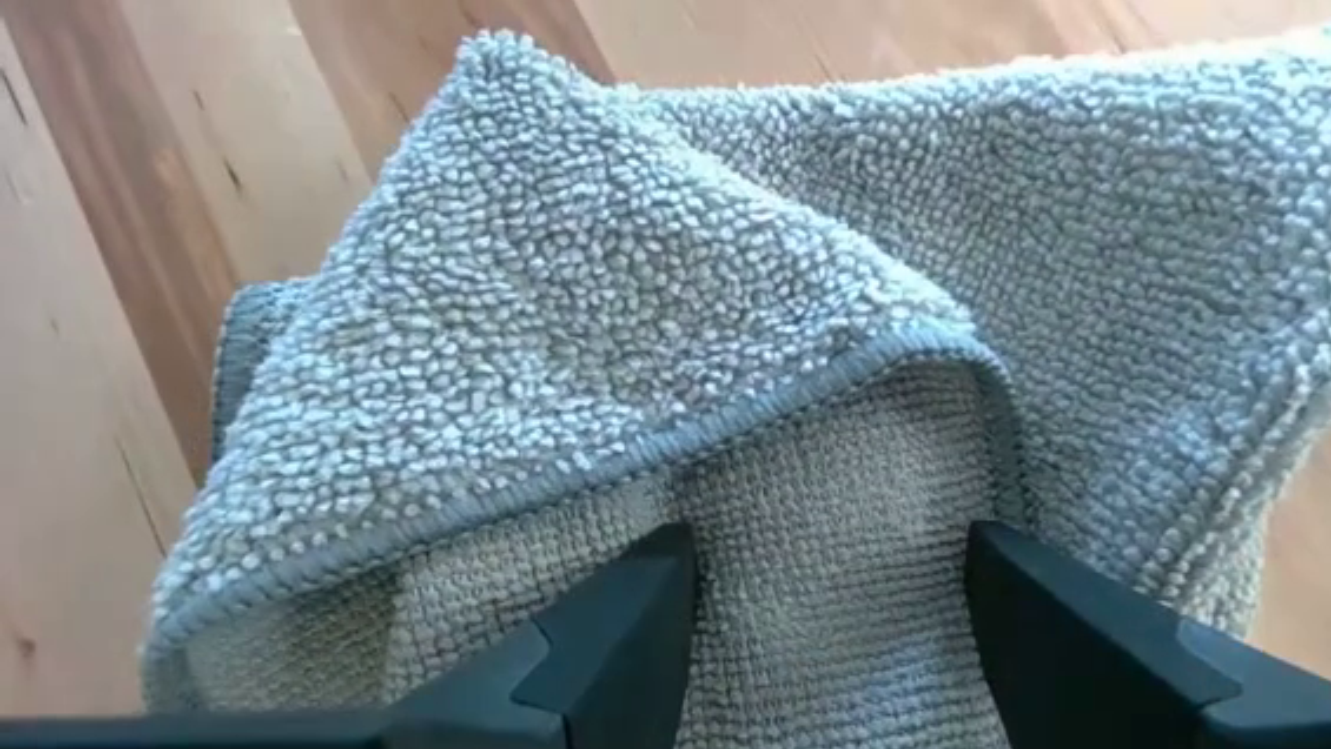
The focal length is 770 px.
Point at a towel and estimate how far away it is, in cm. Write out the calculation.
Position in the image: (830, 319)
Edges: (218, 453), (1325, 422)
Size in the image = sqrt((1325 - 218)^2 + (453 - 422)^2) = 1107 px
Actual size: about 13.1 cm
Distance = focal length * actual size / size in the image = 770 * 13.1 / 1107 = 9.1 cm
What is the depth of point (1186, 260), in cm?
9.7
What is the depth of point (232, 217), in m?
0.129
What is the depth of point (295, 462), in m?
0.087
